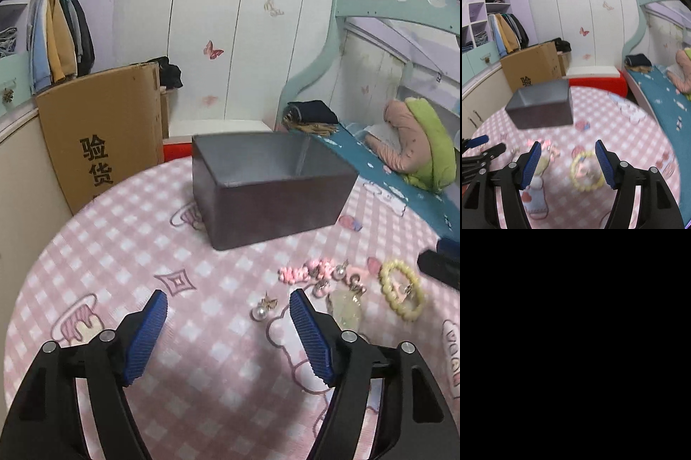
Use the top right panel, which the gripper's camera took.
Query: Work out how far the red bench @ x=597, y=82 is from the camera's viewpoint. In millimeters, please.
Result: I'd estimate 1207 millimeters.
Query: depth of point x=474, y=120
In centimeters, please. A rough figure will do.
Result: Estimated at 52 centimeters.
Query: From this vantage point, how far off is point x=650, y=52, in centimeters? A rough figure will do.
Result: Around 111 centimeters.
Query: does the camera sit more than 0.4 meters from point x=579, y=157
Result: no
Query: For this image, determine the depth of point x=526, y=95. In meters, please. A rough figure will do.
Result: Approximately 0.23 meters.
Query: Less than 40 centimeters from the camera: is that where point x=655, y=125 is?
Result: yes
